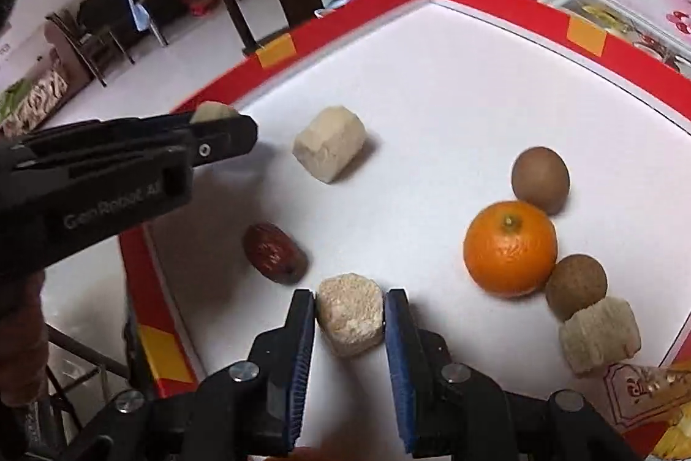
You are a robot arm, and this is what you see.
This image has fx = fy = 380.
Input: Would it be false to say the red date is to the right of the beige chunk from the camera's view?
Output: yes
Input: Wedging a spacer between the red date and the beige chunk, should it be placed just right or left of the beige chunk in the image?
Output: left
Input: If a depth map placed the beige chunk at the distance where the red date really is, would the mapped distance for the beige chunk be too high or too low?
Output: too high
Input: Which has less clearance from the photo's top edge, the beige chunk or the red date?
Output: the red date
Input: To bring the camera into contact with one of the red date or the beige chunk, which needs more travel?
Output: the red date
